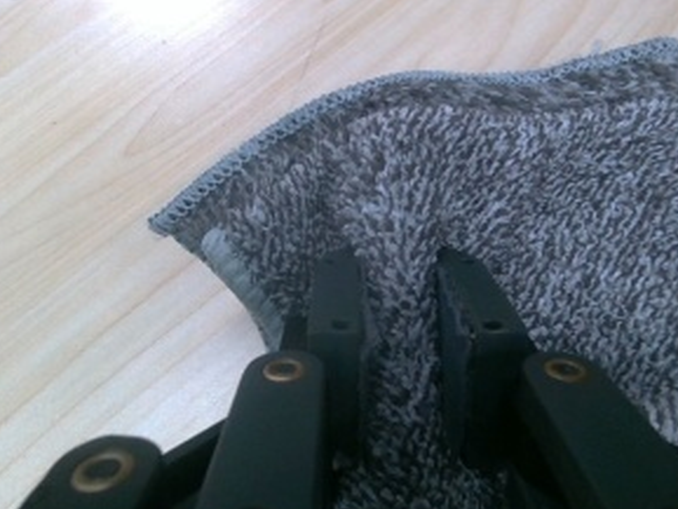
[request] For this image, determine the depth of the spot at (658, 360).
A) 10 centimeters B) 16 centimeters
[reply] A
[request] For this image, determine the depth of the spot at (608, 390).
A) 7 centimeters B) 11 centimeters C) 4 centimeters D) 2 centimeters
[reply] A
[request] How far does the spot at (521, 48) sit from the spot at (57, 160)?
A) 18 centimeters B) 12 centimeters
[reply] A
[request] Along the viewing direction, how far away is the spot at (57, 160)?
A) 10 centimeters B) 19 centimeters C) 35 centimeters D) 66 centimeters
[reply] B
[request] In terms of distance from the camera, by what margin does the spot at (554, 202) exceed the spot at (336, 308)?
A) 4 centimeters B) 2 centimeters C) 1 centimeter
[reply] A
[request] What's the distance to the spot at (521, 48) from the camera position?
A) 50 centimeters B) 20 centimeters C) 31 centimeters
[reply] B
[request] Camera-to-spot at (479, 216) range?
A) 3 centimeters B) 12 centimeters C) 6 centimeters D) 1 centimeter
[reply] B
